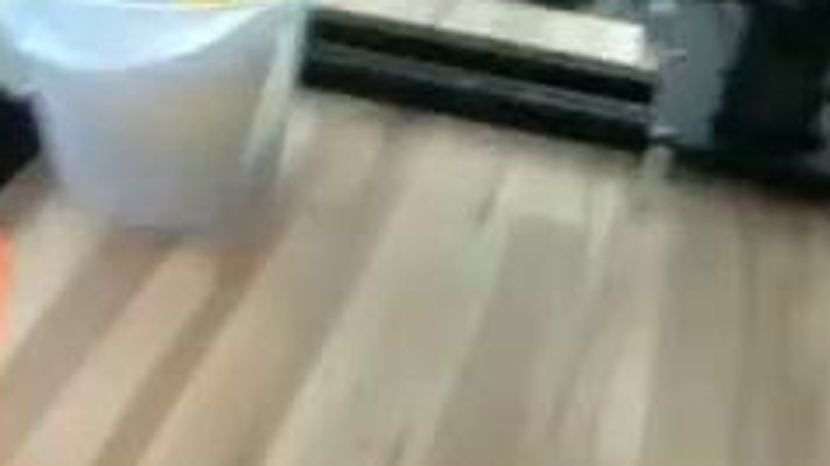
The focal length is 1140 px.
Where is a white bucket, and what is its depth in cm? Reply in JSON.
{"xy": [155, 78], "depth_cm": 47.4}
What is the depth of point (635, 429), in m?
0.457
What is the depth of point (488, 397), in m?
0.466
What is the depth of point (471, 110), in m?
0.651
